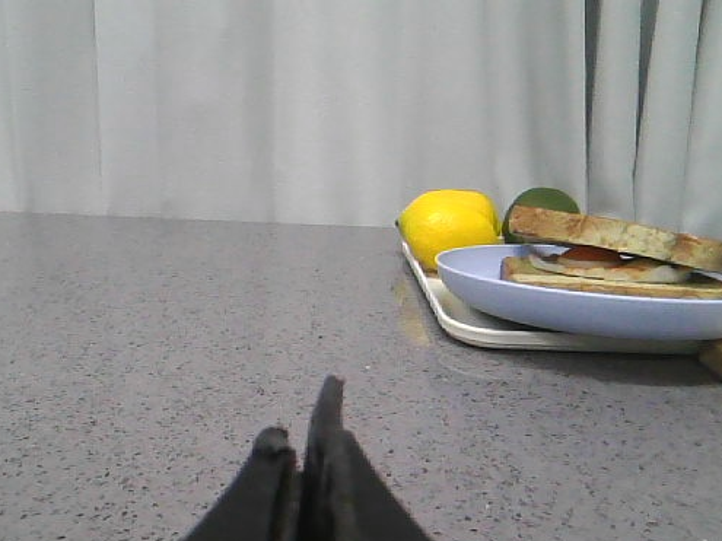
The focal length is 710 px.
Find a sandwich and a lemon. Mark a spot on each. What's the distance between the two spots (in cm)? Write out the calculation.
Sandwich: at (611, 279), depth ≈ 46.4 cm
Lemon: at (447, 225), depth ≈ 58.6 cm
Difference across the image ≈ 9.7 cm
Depth difference = 58.6 - 46.4 = 12.2 cm
Total distance = √(difference across the image² + depth difference²) = √(9.7² + 12.2²) = 15.6 cm
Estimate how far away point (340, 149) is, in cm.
75.6
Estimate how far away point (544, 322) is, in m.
0.421
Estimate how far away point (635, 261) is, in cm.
46.9
